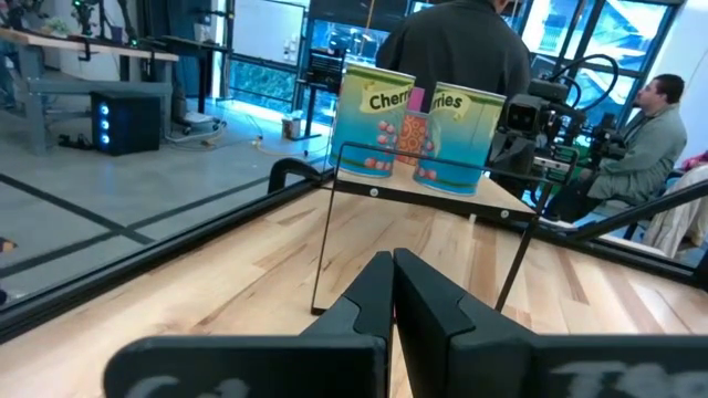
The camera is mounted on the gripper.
(1) How far into the scene is pixel <354, 203>, counting from the camera?
Solution: Roughly 69.1 cm.
(2) the depth at pixel <90, 135>?
Solution: About 300.9 cm.
(3) Tell me the distance from the viewpoint to pixel <16, 98>.
Solution: I'd say 270.8 cm.
